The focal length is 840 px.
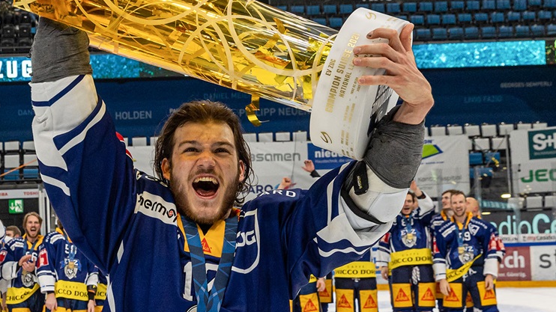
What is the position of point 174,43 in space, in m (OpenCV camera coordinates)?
(-0.22, -0.24, 1.82)

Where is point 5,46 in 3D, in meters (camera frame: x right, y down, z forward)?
(-7.33, -2.95, 22.43)

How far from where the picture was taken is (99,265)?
6.22 ft

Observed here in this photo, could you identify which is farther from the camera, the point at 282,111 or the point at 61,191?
the point at 282,111

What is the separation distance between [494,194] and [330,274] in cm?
713

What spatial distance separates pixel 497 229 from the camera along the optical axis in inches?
625

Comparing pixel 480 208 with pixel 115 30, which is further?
pixel 480 208

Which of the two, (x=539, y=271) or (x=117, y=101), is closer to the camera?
(x=539, y=271)

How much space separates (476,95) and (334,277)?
17675mm

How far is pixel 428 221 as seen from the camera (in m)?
9.35

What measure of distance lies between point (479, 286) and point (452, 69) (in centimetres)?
1700

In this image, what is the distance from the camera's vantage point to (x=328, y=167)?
56.2ft

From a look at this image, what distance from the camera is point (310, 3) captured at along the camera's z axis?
25.0 meters

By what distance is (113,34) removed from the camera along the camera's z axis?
184 centimetres

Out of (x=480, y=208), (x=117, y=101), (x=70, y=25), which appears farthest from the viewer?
(x=117, y=101)

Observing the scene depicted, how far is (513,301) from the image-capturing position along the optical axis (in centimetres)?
1428

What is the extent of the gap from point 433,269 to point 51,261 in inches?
161

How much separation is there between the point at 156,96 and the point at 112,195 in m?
23.4

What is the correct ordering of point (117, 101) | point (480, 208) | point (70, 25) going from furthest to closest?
point (117, 101) → point (480, 208) → point (70, 25)

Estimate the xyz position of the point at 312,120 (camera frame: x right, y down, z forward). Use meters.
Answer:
(0.07, -0.07, 1.74)

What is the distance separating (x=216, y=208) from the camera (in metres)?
1.88

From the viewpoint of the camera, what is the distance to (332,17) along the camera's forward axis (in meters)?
24.0

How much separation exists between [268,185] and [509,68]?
12439mm
